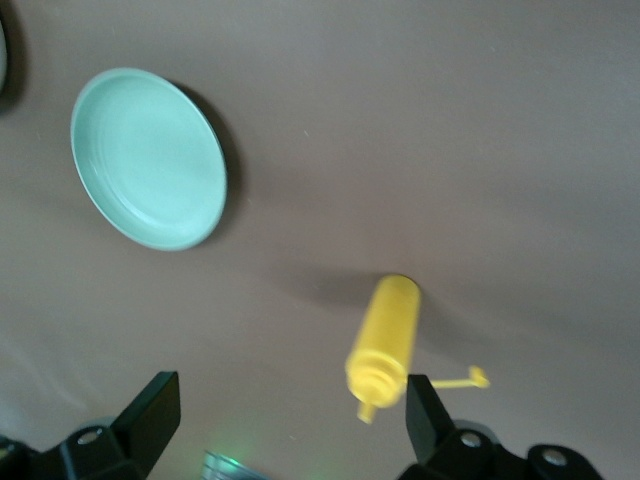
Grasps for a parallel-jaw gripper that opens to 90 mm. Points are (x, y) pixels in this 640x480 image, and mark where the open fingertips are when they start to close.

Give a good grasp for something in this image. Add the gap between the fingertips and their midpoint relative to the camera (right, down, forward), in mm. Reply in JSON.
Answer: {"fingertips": [[337, 359], [416, 382]], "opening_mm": 64, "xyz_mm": [43, 102, 307]}

